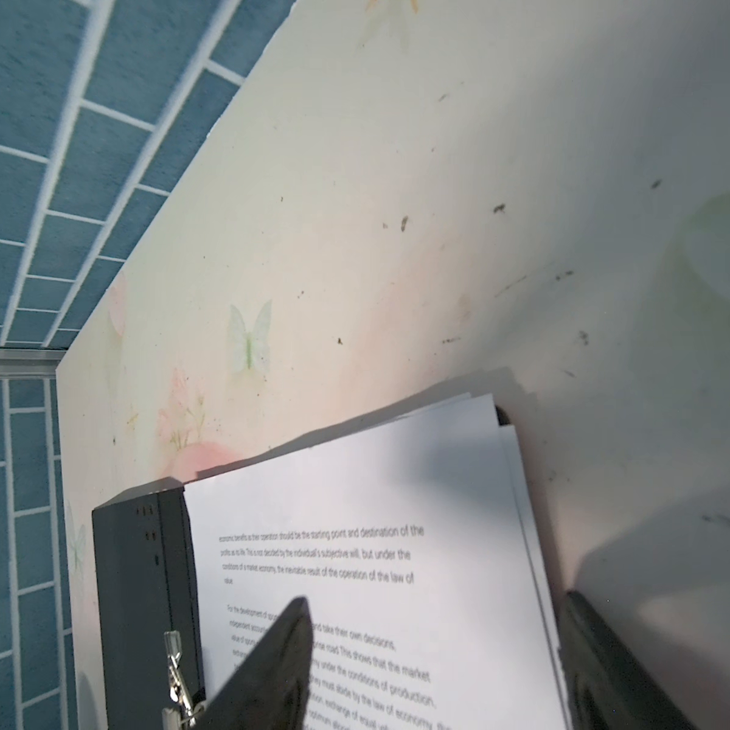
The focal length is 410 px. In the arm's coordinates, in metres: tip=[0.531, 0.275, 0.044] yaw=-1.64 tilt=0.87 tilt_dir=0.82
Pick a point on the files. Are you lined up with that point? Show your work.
Files: pixel (404, 505)
Spot straight below the gripper: (472, 584)
Gap right in the picture ≈ -0.024 m
Gap up in the picture ≈ 0.015 m
Picture right, in the arm's axes = (cos(yaw), sin(yaw)) = (cos(-1.64), sin(-1.64)) = (-0.069, -0.998)
Picture up, in the arm's axes = (-sin(yaw), cos(yaw)) = (0.998, -0.069)
Move = gap right * picture right + gap up * picture up = -0.024 * (-0.069, -0.998) + 0.015 * (0.998, -0.069) = (0.017, 0.023) m
Goal = tip + move = (0.531, 0.275) + (0.017, 0.023) = (0.548, 0.298) m
Length of the move = sqrt(0.017^2 + 0.023^2) = 0.029 m
Lined up (within 0.02 m)? 0.029 >= 0.02, so no
